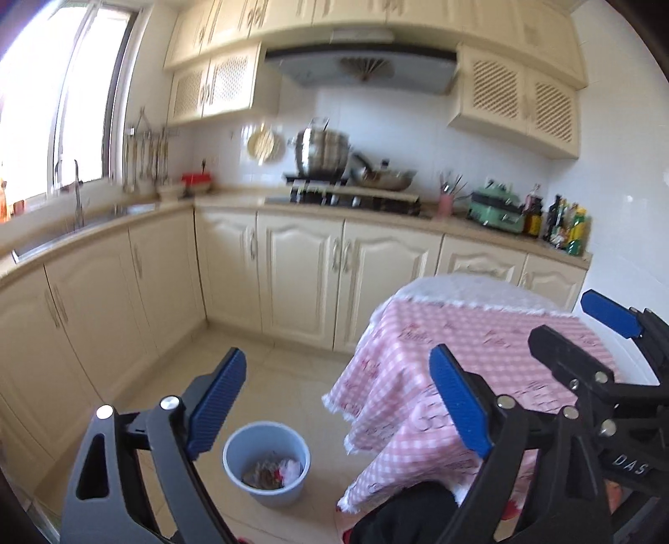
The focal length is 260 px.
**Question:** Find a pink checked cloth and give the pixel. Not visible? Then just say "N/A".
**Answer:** (481,356)

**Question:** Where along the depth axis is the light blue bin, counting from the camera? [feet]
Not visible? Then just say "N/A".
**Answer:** 2.2 feet

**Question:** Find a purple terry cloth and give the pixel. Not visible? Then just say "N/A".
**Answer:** N/A

